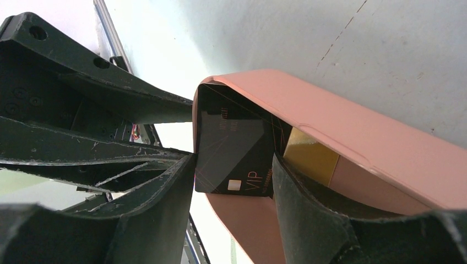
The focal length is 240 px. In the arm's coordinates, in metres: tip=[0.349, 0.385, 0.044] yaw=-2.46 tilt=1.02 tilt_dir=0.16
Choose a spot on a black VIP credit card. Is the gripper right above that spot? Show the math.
Black VIP credit card: at (232, 148)
Spot straight below the gripper: (233, 158)
Offset right in the picture ≈ 0.000 m
Offset up in the picture ≈ 0.008 m
Picture right, in the arm's axes = (cos(yaw), sin(yaw)) = (cos(-2.46), sin(-2.46)) = (-0.777, -0.630)
Picture up, in the arm's axes = (-sin(yaw), cos(yaw)) = (0.630, -0.777)
Move = offset right · picture right + offset up · picture up = 0.000 · (-0.777, -0.630) + 0.008 · (0.630, -0.777) = (0.005, -0.006) m
Target = tip + move = (0.349, 0.385) + (0.005, -0.006) = (0.354, 0.379) m
Distance to move = √(0.005² + (-0.006)²) = 0.008 m
Lined up (within 0.02 m)? 0.008 < 0.02, so yes
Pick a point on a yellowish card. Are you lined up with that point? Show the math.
Yellowish card: at (311, 157)
Spot straight below the gripper: (233, 158)
Offset right in the picture ≈ 0.043 m
Offset up in the picture ≈ 0.017 m
Picture right, in the arm's axes = (cos(yaw), sin(yaw)) = (cos(-2.46), sin(-2.46)) = (-0.777, -0.630)
Picture up, in the arm's axes = (-sin(yaw), cos(yaw)) = (0.630, -0.777)
Move = offset right · picture right + offset up · picture up = 0.043 · (-0.777, -0.630) + 0.017 · (0.630, -0.777) = (-0.023, -0.040) m
Target = tip + move = (0.349, 0.385) + (-0.023, -0.040) = (0.326, 0.345) m
Distance to move = √((-0.023)² + (-0.040)²) = 0.046 m
Lined up (within 0.02 m)? 0.046 ≥ 0.02, so no
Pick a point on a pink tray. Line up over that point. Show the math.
Pink tray: at (358, 132)
Spot straight below the gripper: (233, 158)
Offset right in the picture ≈ 0.069 m
Offset up in the picture ≈ 0.046 m
Picture right, in the arm's axes = (cos(yaw), sin(yaw)) = (cos(-2.46), sin(-2.46)) = (-0.777, -0.630)
Picture up, in the arm's axes = (-sin(yaw), cos(yaw)) = (0.630, -0.777)
Move = offset right · picture right + offset up · picture up = 0.069 · (-0.777, -0.630) + 0.046 · (0.630, -0.777) = (-0.025, -0.079) m
Target = tip + move = (0.349, 0.385) + (-0.025, -0.079) = (0.324, 0.306) m
Distance to move = √((-0.025)² + (-0.079)²) = 0.083 m
Lined up before the move (within 0.02 m)? 0.083 ≥ 0.02, so no
